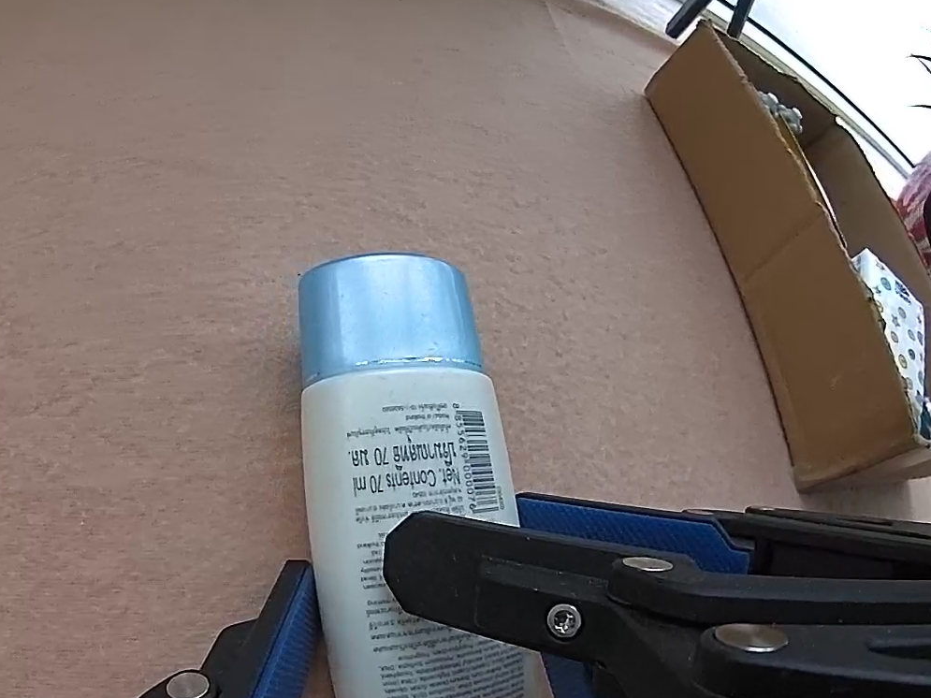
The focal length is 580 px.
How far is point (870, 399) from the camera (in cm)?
17.4
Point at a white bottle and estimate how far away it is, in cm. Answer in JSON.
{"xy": [401, 429], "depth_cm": 11.4}
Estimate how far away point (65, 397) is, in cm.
11.8
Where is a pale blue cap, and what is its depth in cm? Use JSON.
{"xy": [370, 311], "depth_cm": 12.1}
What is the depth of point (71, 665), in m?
0.099
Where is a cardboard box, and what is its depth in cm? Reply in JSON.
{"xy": [833, 370], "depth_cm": 19.1}
